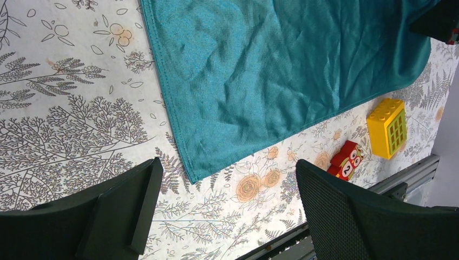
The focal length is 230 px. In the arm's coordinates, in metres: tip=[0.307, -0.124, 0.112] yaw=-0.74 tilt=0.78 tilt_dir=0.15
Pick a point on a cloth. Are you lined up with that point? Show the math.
Cloth: at (270, 64)
Where the gripper would land if it went straight down: (174, 126)
Gap right in the picture: about 0.118 m
Gap up in the picture: about 0.058 m
Picture right, in the arm's axes = (cos(yaw), sin(yaw)) = (cos(-0.74), sin(-0.74)) = (0.738, -0.674)
Picture up, in the arm's axes = (-sin(yaw), cos(yaw)) = (0.674, 0.738)
Move = gap right * picture right + gap up * picture up = 0.118 * (0.738, -0.674) + 0.058 * (0.674, 0.738) = (0.126, -0.037) m
Goal = tip + move = (0.307, -0.124) + (0.126, -0.037) = (0.433, -0.161) m
Distance to move = sqrt(0.126^2 + (-0.037)^2) = 0.131 m
Lined up (within 0.02 m)? 0.131 >= 0.02, so no
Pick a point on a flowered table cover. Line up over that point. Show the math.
Flowered table cover: at (85, 127)
Where the gripper would land if it went straight down: (174, 126)
Gap right in the picture: about -0.075 m
Gap up in the picture: about 0.010 m
Picture right, in the arm's axes = (cos(yaw), sin(yaw)) = (cos(-0.74), sin(-0.74)) = (0.738, -0.674)
Picture up, in the arm's axes = (-sin(yaw), cos(yaw)) = (0.674, 0.738)
Move = gap right * picture right + gap up * picture up = -0.075 * (0.738, -0.674) + 0.010 * (0.674, 0.738) = (-0.049, 0.058) m
Goal = tip + move = (0.307, -0.124) + (-0.049, 0.058) = (0.258, -0.066) m
Distance to move = sqrt((-0.049)^2 + 0.058^2) = 0.076 m
Lined up before moving (within 0.02 m)? 0.076 >= 0.02, so no
